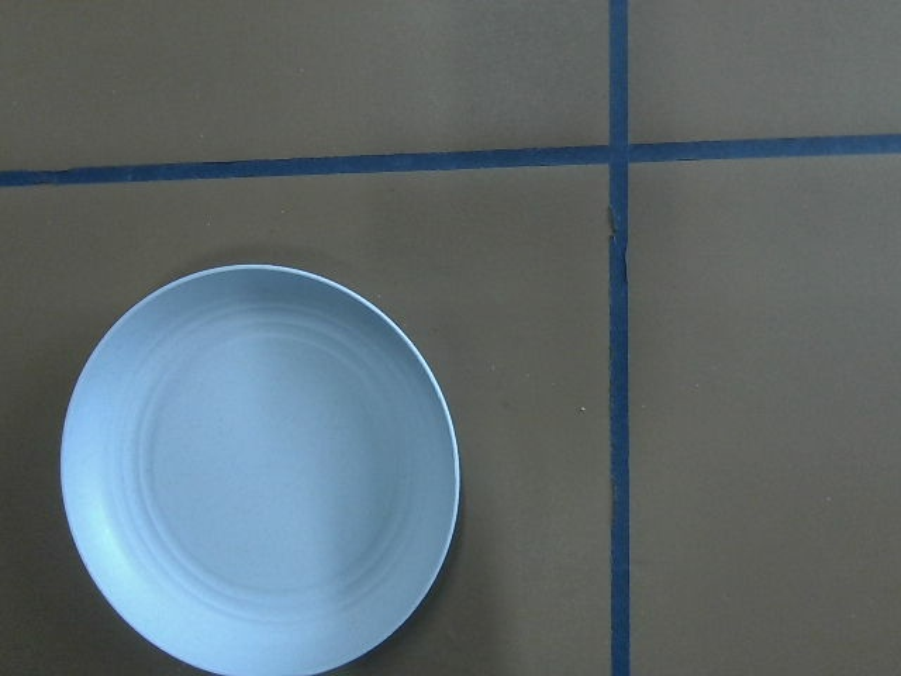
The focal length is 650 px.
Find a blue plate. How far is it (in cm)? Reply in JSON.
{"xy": [261, 464], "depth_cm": 38.7}
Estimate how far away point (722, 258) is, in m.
0.360
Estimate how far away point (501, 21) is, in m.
0.370
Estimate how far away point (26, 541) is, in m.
0.406
